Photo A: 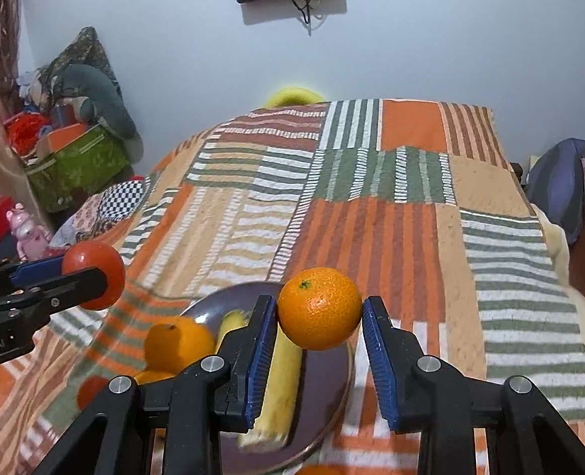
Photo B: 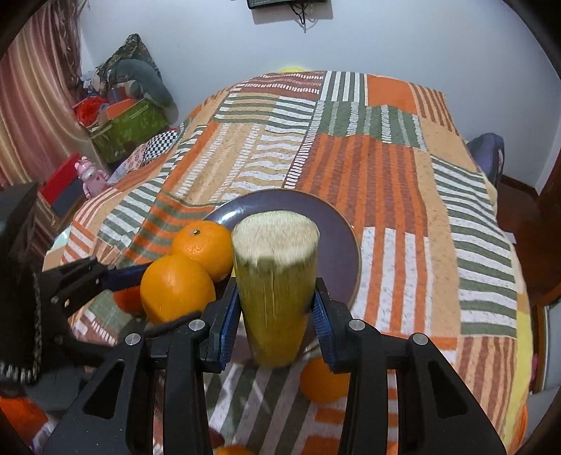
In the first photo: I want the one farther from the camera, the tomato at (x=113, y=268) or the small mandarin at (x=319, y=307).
The tomato.
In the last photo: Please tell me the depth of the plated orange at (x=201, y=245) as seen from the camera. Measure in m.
~0.185 meters.
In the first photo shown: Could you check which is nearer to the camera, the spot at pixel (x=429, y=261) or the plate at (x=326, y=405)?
The plate at (x=326, y=405).
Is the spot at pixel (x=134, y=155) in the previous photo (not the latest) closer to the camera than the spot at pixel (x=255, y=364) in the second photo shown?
No.
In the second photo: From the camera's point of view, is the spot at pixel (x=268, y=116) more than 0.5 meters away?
No.
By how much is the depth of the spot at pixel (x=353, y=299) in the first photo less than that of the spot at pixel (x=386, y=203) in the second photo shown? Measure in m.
0.124 meters.
